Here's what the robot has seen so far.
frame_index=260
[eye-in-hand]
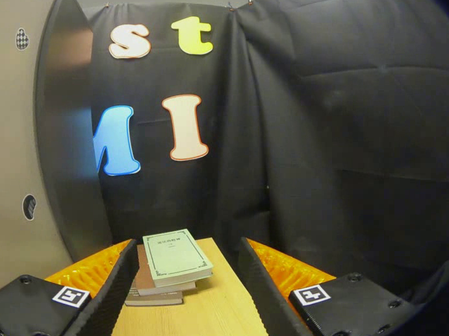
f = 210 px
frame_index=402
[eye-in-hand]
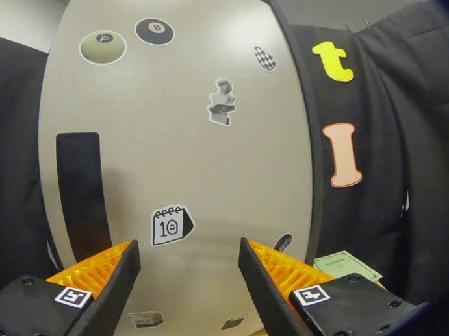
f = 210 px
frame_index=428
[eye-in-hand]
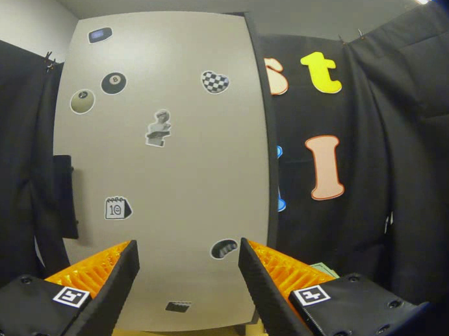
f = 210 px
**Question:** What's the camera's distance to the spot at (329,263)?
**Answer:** Approx. 0.827 meters.

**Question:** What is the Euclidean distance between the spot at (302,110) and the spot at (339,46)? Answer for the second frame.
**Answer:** Approx. 0.807 meters.

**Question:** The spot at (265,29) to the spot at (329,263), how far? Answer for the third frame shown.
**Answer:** Approx. 1.478 meters.

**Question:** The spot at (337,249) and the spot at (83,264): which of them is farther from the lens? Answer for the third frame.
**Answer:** The spot at (337,249).

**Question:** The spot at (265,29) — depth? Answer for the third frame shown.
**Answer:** Approx. 0.969 meters.

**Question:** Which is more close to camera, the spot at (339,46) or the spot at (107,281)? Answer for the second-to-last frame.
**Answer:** The spot at (107,281).

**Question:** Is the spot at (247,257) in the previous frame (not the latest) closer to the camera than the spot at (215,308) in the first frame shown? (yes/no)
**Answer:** Yes.

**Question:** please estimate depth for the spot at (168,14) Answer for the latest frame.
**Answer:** Approx. 0.307 meters.

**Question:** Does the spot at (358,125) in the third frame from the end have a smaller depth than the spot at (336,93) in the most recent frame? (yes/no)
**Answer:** Yes.

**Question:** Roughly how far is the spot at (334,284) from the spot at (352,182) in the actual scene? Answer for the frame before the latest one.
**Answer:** Approx. 0.796 meters.

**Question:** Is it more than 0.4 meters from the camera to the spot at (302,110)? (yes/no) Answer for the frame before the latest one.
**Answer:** No.

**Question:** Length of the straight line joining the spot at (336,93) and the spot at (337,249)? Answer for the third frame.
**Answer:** Approx. 0.848 meters.

